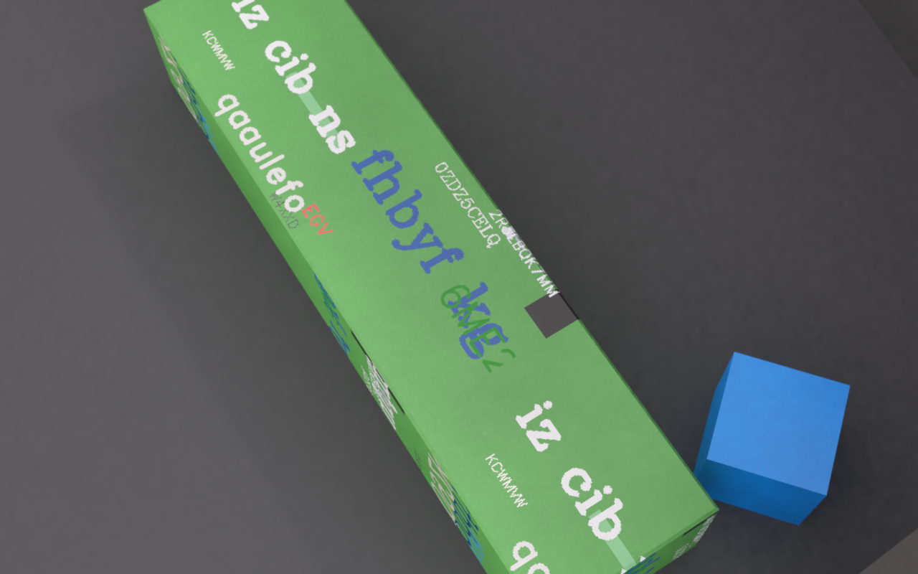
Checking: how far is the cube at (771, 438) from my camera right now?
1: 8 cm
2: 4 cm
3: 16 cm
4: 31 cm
4
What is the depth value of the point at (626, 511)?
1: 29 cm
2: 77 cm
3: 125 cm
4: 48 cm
1
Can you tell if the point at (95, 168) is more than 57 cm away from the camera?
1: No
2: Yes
1
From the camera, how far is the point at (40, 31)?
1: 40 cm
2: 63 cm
1
